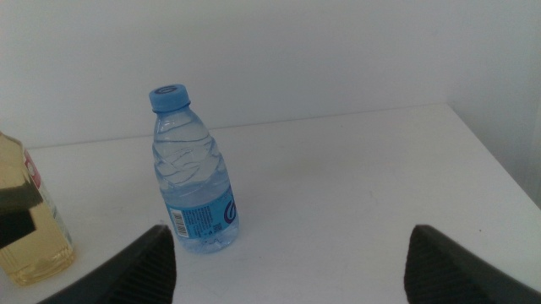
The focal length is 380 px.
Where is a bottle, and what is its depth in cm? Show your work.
Pixel: (190, 169)
Edge pixels: (166, 86), (213, 250)
Size in pixels = √((213 - 166)² + (250 - 86)²) = 171 px
True size ≈ 16.5 cm
Depth = focal length × true size / size in pixels = 380 × 16.5 / 171 = 36.7 cm
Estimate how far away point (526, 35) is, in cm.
55.3
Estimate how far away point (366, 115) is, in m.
0.63
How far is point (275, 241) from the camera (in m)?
0.39
